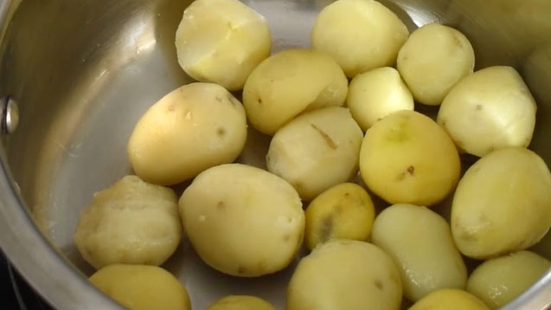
### To pick up the potato with dark spot located at (242, 220), how wide is it across?
A: 4.1 cm
B: 2.2 cm
A

### If I'm looking through this camera, how far away is the potato with dark spot located at (242, 220)?
A: 78.0 cm
B: 45.7 cm
B

